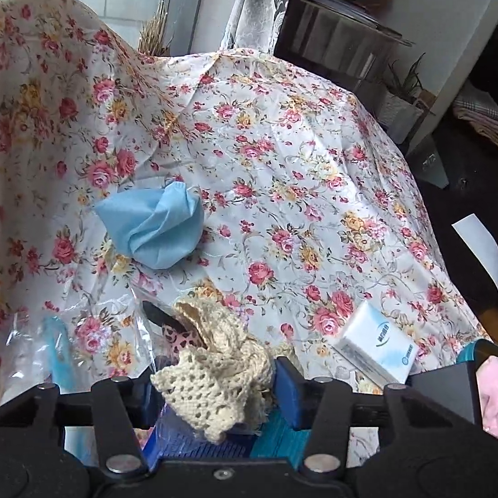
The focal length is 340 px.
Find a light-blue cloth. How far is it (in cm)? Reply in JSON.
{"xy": [154, 226], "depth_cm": 26.5}
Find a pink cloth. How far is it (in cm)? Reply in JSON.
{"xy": [496, 391], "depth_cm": 25.4}
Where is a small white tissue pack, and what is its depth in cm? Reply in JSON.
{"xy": [370, 340], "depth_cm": 27.2}
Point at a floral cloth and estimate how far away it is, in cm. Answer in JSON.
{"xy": [18, 114], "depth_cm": 21.4}
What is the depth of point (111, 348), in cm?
25.0
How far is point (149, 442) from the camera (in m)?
0.173
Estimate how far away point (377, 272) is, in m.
0.350
